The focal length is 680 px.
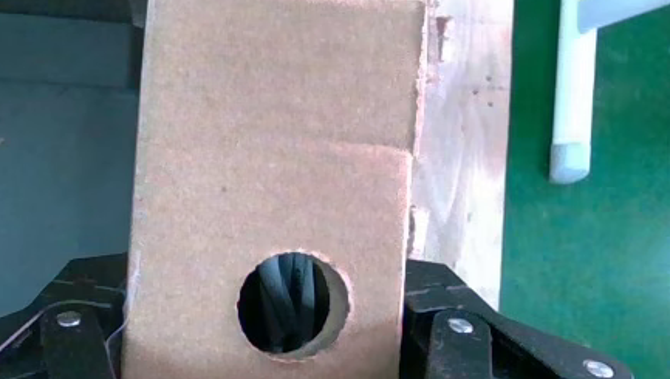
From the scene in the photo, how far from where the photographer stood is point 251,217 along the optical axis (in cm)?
11.8

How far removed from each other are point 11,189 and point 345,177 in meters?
0.34

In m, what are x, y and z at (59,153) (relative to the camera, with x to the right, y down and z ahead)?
(-0.171, -0.023, 0.400)

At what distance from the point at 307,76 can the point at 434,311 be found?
4.9 centimetres

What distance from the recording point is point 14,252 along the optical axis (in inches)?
15.50

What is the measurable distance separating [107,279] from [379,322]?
5.3 cm

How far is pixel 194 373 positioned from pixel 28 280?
32.7 cm

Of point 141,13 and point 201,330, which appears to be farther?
point 141,13

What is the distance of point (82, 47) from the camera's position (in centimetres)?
39.0

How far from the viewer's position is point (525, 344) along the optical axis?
12.2 cm

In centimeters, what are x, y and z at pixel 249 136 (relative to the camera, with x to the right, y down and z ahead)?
(-1.5, -0.9, 11.8)

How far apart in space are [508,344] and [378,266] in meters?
0.03

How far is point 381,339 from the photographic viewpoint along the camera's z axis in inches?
4.91

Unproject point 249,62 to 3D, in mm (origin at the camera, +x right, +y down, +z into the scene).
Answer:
(-15, -22, 118)

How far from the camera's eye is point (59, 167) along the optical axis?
401mm

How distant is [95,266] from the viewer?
0.435 feet

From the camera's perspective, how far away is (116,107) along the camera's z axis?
0.41 metres

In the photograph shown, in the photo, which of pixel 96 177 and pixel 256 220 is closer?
pixel 256 220

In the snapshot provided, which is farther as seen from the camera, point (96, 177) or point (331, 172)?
point (96, 177)

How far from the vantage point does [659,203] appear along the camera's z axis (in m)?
0.74
